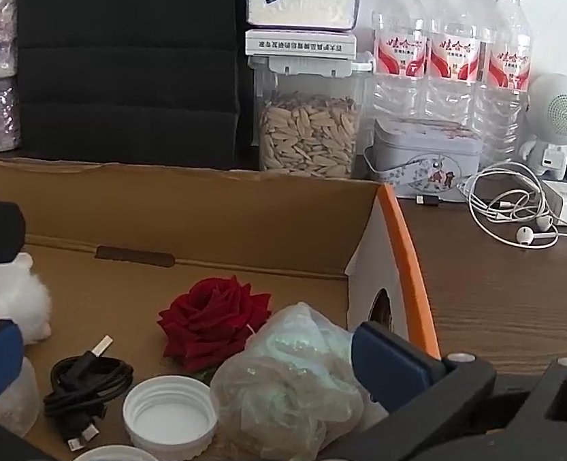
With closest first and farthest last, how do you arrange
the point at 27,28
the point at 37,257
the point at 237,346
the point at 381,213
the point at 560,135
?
the point at 237,346 < the point at 381,213 < the point at 37,257 < the point at 27,28 < the point at 560,135

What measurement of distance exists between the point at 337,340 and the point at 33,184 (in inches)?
9.80

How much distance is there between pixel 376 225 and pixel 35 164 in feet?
0.766

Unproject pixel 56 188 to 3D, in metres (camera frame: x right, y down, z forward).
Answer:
(-0.157, -0.029, 0.326)

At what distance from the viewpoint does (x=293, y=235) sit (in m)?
0.322

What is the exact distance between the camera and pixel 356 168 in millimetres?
547

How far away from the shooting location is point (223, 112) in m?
0.487

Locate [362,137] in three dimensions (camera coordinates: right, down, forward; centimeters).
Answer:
(8.4, -9.5, 52.3)

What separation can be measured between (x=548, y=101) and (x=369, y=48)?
0.215 m

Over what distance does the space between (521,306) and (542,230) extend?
0.458 ft

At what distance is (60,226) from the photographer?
34.0 centimetres

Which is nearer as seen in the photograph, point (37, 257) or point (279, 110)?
point (37, 257)

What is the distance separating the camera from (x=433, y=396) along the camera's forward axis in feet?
0.262

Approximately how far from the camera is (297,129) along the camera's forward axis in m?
0.484

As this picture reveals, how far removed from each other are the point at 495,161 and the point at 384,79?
0.527 ft

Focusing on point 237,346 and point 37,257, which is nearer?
point 237,346

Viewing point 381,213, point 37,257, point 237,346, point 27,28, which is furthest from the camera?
point 27,28

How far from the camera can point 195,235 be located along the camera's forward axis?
0.329m

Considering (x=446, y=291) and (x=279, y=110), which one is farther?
(x=279, y=110)

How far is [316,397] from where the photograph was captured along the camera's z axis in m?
0.178

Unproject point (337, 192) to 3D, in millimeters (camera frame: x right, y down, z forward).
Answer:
(34, -23, 310)

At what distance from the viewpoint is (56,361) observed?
242mm

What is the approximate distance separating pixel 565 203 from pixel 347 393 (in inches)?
14.62
